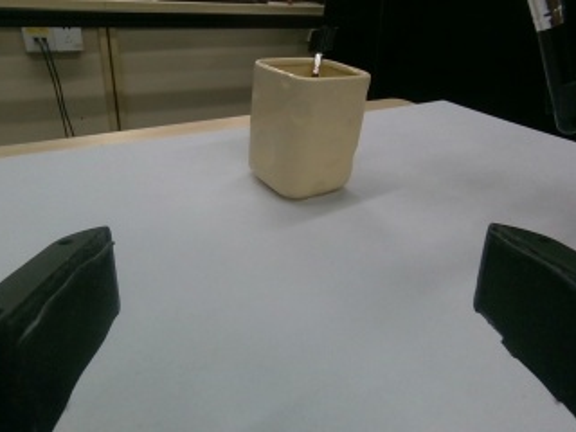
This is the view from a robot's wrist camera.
Does pixel (x=92, y=42) fall at a range of less than 3.1 m from the camera? Answer in JSON. Answer: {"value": true}
Does pixel (x=31, y=63) fall at a range of less than 0.7 m from the camera? Answer in JSON. Answer: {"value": false}
Does pixel (x=321, y=150) fall at a range of less than 0.61 m from the camera? Answer in JSON. Answer: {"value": true}
Does pixel (x=204, y=125) fall at a range of less than 1 m from the camera? Answer in JSON. Answer: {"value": true}
